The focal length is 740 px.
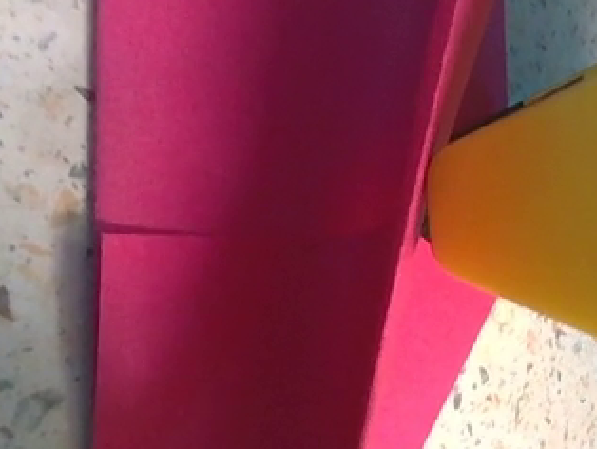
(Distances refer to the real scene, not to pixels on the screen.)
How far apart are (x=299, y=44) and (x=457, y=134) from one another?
0.04 metres

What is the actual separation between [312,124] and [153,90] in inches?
1.03

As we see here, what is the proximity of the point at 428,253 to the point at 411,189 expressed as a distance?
0.058ft

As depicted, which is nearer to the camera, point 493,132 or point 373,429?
point 493,132

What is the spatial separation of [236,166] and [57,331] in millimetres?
32

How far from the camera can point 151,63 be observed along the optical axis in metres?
0.09

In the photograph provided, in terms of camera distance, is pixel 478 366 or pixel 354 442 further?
pixel 478 366

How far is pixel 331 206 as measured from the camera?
0.359 feet

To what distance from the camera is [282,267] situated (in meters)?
0.10

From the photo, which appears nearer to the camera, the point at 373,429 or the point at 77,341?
the point at 77,341

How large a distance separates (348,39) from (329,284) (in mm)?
38

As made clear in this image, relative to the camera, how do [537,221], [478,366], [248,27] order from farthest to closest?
[478,366], [248,27], [537,221]

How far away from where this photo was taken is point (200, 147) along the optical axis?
0.313 feet

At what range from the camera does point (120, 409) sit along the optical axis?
85 mm

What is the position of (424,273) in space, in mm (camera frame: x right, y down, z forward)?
(22, 8, 127)

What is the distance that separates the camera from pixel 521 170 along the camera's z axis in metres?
0.08

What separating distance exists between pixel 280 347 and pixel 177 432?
0.75 inches

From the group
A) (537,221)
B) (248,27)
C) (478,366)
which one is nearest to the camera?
(537,221)

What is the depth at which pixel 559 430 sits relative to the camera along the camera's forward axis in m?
0.16

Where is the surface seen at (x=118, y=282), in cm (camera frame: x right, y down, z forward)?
(-2.1, 0.7, 8.6)

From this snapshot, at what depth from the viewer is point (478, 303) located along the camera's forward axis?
0.14m

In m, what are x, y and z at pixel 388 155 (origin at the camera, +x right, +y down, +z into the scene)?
(0.014, -0.011, 0.117)

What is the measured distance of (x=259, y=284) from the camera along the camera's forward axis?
0.328 ft
